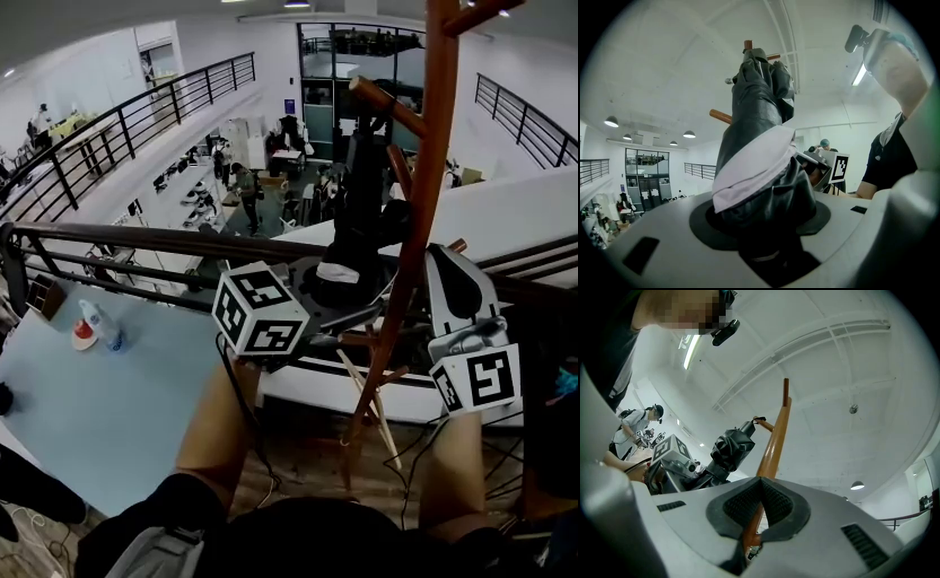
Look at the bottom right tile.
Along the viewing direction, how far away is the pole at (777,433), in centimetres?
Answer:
I'd say 17.2 centimetres.
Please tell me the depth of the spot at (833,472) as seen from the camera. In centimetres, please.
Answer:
It's about 335.7 centimetres away.
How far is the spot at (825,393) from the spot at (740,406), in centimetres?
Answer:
Straight line: 265.3 centimetres.
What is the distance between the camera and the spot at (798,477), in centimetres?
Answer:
I'd say 462.8 centimetres.
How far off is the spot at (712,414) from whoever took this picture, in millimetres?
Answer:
3203 millimetres or so.
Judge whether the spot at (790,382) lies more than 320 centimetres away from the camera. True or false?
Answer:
False
